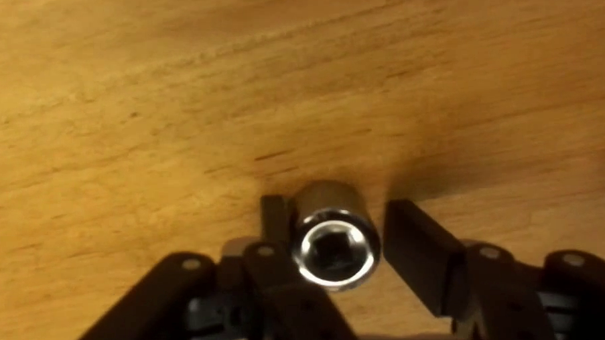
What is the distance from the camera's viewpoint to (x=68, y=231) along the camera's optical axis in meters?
0.171

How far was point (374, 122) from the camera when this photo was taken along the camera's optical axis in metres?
0.162

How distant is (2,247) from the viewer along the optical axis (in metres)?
0.172

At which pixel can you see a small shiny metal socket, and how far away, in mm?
(329, 199), 154 mm

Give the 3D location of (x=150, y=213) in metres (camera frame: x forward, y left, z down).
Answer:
(0.169, 0.054, 0.015)

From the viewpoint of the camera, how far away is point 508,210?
17.1 centimetres

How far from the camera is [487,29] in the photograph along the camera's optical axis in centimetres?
15.5

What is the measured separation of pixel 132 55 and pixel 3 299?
108mm

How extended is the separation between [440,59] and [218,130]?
0.074 m

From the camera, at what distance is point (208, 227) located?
0.171 meters

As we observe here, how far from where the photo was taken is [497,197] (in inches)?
6.68

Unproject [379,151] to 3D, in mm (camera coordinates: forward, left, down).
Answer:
(165, -25, -6)

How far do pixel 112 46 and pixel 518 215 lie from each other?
14.5cm

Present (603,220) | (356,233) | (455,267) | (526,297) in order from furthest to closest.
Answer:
(603,220), (356,233), (455,267), (526,297)

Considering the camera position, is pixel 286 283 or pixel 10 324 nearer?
pixel 286 283

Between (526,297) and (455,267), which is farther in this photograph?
(455,267)

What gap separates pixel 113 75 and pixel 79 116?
0.062 feet

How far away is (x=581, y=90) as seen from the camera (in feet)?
0.528
